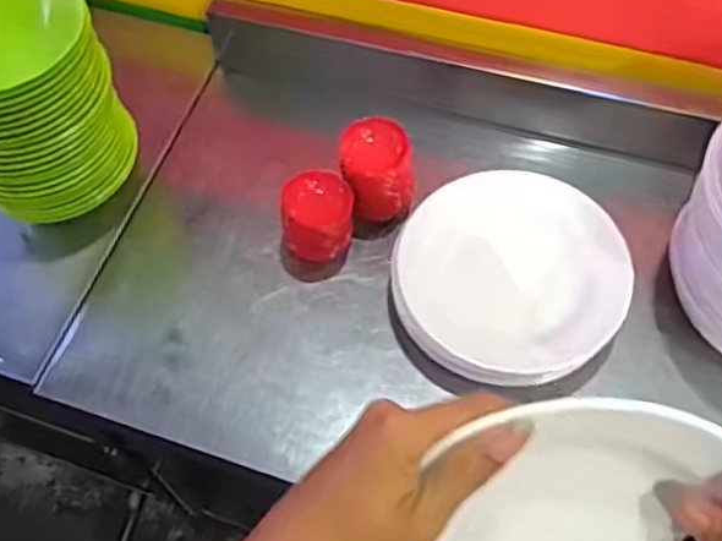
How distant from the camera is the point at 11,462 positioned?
5.508ft

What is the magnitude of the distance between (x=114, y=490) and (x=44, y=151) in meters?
0.952

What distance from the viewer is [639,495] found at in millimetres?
426

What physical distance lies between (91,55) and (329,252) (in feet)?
1.022

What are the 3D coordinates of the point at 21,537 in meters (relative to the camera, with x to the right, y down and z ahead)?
(-0.720, 0.567, 1.700)

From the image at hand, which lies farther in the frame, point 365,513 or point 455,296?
point 455,296

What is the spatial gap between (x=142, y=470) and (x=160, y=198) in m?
0.692

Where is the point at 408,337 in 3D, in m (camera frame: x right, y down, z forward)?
(0.048, 0.068, 0.823)

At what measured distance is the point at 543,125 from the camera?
0.877 metres

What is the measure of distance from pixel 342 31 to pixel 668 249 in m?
0.425

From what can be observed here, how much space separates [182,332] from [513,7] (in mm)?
510

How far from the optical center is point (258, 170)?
887mm

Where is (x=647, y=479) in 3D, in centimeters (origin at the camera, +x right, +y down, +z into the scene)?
(14.7, 10.7, 42.0)

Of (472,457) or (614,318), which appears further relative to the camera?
(614,318)

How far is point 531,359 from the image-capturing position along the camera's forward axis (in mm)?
793

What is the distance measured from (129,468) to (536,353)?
2.940 feet

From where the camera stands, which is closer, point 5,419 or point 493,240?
point 493,240

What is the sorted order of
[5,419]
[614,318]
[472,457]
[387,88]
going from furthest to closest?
[5,419] → [387,88] → [614,318] → [472,457]

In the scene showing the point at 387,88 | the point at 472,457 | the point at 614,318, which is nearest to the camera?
the point at 472,457

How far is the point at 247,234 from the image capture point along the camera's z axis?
2.889 feet

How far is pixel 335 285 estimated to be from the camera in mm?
881

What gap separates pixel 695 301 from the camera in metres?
0.786

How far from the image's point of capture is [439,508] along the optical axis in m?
0.372
